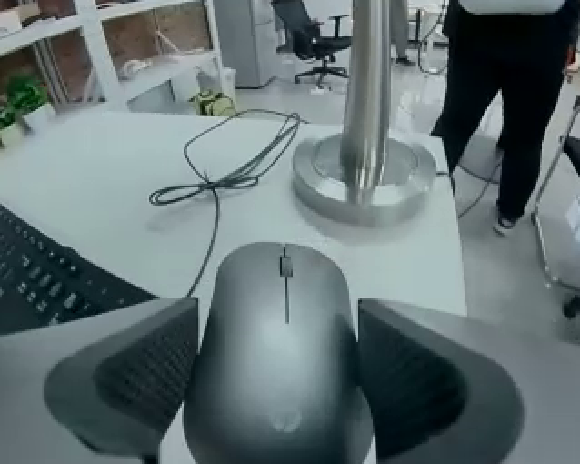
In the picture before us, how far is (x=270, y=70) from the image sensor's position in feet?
8.66

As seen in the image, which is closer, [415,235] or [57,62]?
[415,235]

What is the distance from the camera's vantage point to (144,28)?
1583 millimetres

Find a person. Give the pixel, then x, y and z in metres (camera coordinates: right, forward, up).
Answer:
(497, 73), at (0.697, 0.682, 0.475)

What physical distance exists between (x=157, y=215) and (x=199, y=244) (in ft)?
0.24

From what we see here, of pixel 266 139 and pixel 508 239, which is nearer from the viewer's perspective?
pixel 266 139

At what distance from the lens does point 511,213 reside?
3.599ft

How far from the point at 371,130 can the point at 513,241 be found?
4.311 ft

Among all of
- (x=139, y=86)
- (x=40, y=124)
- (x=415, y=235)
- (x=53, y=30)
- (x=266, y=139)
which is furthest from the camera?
(x=139, y=86)

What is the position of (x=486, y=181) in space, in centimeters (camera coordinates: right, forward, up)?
(111.0, 136.3, 23.3)

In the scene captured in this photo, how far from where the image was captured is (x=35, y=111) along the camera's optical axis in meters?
0.84

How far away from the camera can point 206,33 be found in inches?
88.61

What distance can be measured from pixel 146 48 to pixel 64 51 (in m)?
0.71

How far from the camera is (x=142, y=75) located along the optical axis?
1314 mm

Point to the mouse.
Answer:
(280, 372)

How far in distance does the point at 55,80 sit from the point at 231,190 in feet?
5.73

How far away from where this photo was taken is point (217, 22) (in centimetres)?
212.1

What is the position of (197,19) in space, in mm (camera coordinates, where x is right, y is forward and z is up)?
(-916, 2054, 2010)

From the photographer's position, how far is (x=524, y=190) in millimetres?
972
